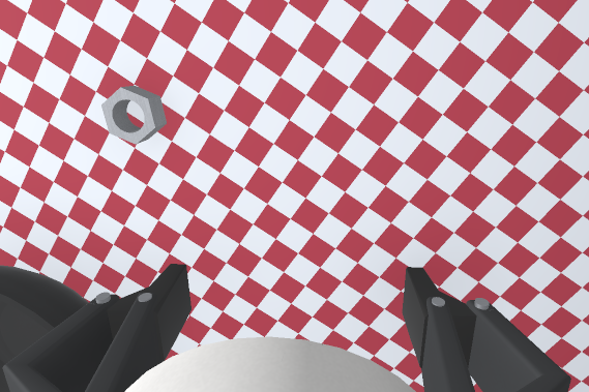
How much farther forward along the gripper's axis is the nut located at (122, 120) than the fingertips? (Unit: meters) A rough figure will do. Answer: Approx. 0.01 m
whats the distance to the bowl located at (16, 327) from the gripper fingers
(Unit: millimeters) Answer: Approx. 146 mm
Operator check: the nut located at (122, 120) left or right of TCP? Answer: Left
